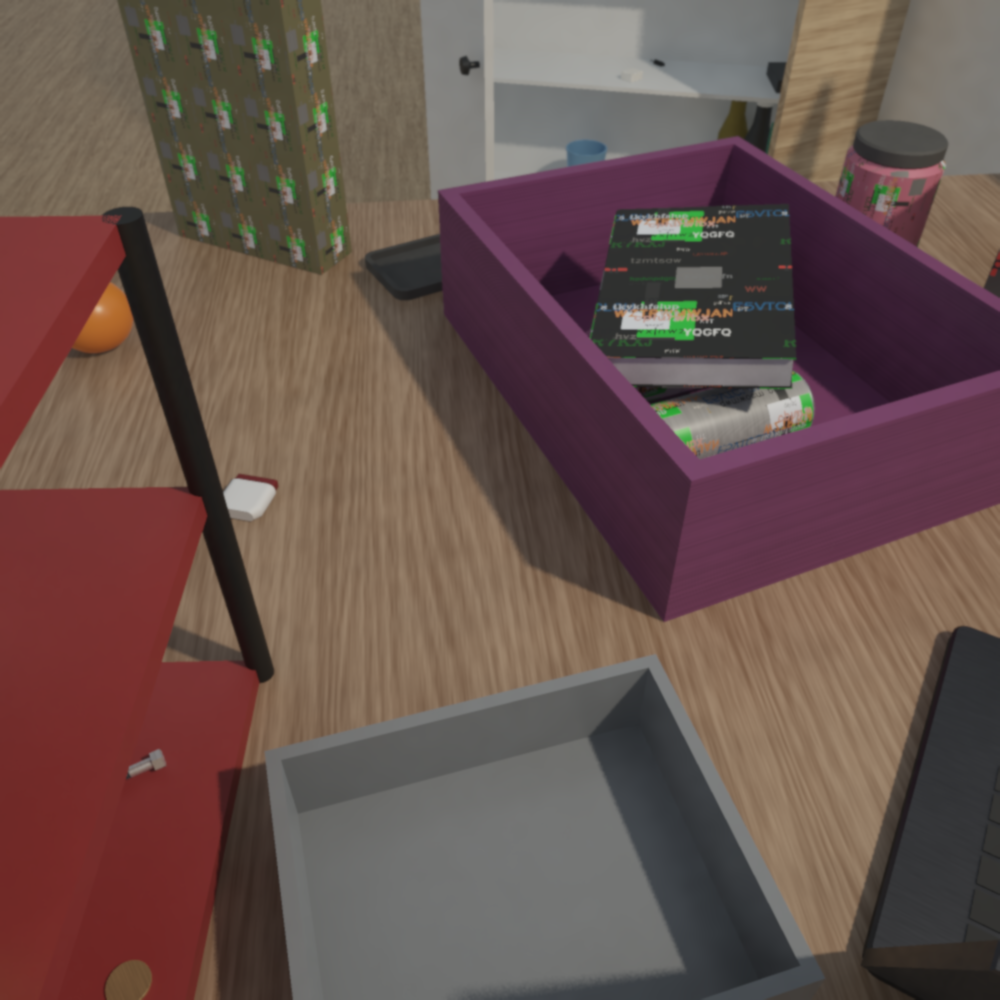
The plug at (249,496) vs the coin at (129,981): is the first one nearer the camera?
Answer: No
Which one is more in the foreground, the surface at (463,120) or the book at (699,297)? Answer in a sentence.
Answer: The nearer one is the book at (699,297).
Please identify which of the surface at (842,451) and the surface at (178,976) is nearest the camera. Answer in a sentence.
Answer: The surface at (178,976) is the nearer one.
Determine whether the surface at (130,825) is located at a distance greater than 30 cm from the camera.
Answer: Yes
Which one's further back, the surface at (207,455) or the surface at (934,953)? Tell me briefly.
Answer: Probably the surface at (207,455).
Judging from the image, how far is the book at (699,297) from the plug at (249,496)? Tell me briefly.
Answer: Roughly 35.6 cm.
